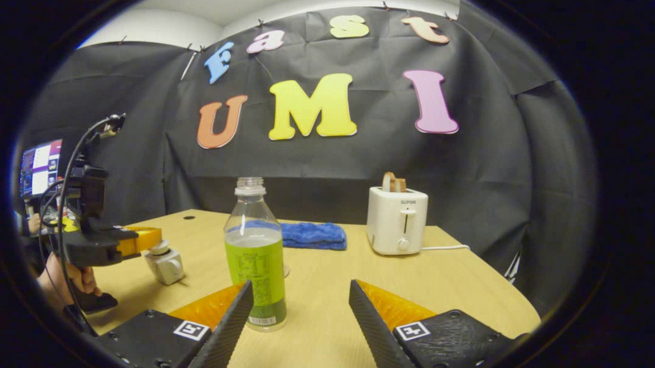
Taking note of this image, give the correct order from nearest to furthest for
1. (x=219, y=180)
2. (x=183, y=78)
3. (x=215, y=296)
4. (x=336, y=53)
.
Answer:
(x=215, y=296) < (x=336, y=53) < (x=219, y=180) < (x=183, y=78)

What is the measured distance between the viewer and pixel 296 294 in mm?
271

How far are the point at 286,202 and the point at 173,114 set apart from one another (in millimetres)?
1162

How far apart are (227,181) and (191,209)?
1.252 feet

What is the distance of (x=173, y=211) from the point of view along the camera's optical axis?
0.989 meters

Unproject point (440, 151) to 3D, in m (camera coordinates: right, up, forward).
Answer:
(0.392, 0.131, 0.589)

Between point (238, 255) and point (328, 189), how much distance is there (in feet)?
1.849

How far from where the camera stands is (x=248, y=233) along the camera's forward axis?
16.3 cm

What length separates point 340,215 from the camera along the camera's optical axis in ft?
2.341

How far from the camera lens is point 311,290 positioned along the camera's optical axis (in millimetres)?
285

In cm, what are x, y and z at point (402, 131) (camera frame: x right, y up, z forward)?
(26.4, 21.0, 62.7)

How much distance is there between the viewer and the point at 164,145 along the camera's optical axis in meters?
1.007

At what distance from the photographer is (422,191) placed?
2.049 ft

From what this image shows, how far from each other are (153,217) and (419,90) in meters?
1.654

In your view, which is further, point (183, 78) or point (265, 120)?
point (183, 78)

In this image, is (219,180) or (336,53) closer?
(336,53)

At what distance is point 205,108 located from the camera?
90.6 cm

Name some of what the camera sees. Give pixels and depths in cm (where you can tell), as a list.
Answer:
- uncapped bottle (256, 260): 15.9 cm
- small white teapot (168, 269): 21.9 cm
- monitor (39, 168)
